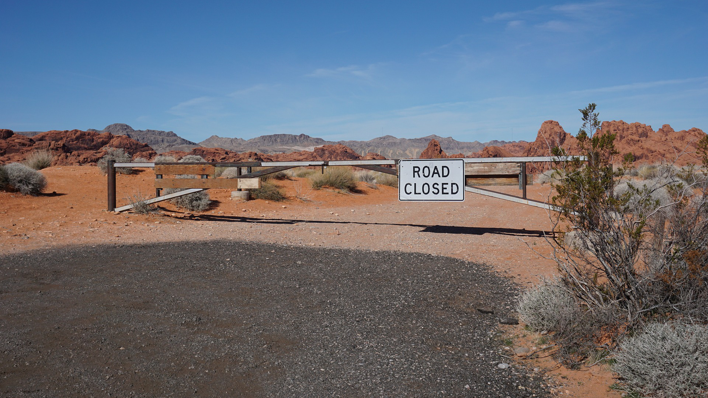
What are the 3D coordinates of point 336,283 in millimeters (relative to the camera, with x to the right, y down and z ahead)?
(-221, 1062, 5891)

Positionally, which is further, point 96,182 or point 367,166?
point 96,182

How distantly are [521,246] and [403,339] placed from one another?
4727 mm

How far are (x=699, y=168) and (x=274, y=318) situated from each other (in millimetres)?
4331

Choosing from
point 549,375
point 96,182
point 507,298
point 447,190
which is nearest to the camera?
point 549,375

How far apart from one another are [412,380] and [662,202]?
5.44m

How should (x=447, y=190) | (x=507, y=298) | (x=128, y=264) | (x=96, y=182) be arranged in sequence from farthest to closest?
(x=96, y=182) > (x=447, y=190) > (x=128, y=264) > (x=507, y=298)

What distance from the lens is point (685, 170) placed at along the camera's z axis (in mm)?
4324

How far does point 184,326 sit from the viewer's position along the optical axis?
439cm

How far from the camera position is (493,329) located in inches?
171

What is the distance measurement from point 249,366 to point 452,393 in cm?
155

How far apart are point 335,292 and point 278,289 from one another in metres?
0.70

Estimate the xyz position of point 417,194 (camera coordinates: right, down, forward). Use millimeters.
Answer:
(1241, -98, 9172)

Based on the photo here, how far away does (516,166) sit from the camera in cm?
973

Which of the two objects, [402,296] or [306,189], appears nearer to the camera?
[402,296]

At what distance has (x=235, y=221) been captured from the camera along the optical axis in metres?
11.8

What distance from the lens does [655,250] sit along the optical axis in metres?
3.75

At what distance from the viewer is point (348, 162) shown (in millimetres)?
10562

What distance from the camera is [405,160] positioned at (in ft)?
30.3

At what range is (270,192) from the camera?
15.5m

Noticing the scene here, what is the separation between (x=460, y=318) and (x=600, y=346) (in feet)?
4.34

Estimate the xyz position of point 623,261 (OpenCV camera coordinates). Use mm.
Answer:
(2112, 493, 3664)

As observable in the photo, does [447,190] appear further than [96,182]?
No
